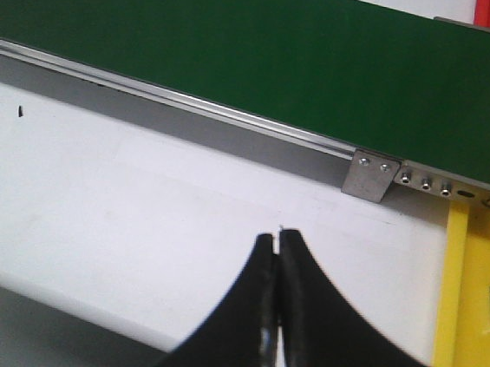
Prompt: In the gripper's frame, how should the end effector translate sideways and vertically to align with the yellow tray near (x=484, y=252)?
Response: 16.2cm right and 12.6cm down

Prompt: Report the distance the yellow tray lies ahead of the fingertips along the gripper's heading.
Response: 19.5cm

